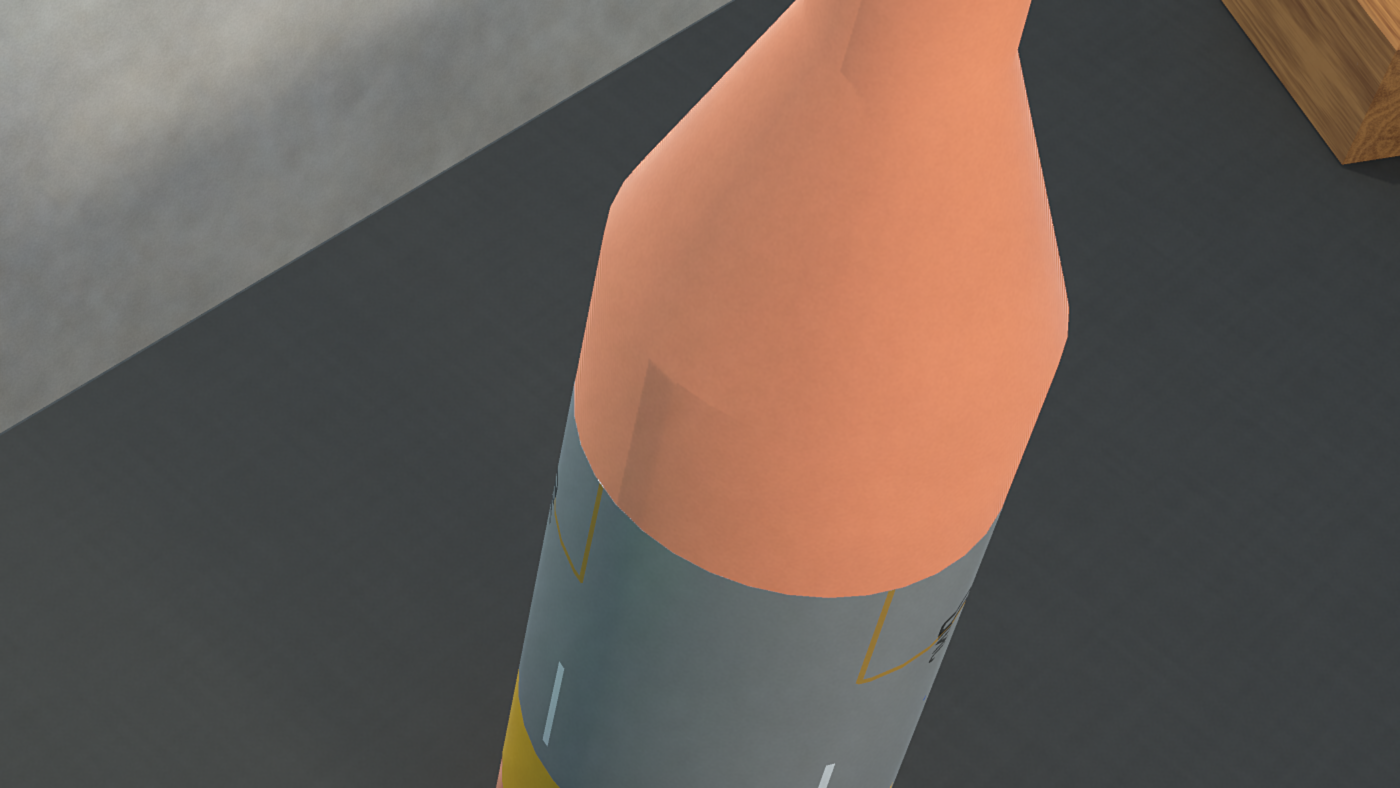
In terms of distance to the camera, which is greater: point <916, 317> or point <289, 177>? Tell me briefly.
=> Between point <289, 177> and point <916, 317>, the one that lies farther from the camera is point <289, 177>.
Distance of point <729, 752> from the lens? Roughly is fine. Tell me briefly.
=> Point <729, 752> is at a depth of 45 cm.
Distance from point <544, 782> to point <729, 752>? Roughly is fine. Tell me briefly.
=> The Euclidean distance from point <729, 752> to point <544, 782> measures 5 cm.
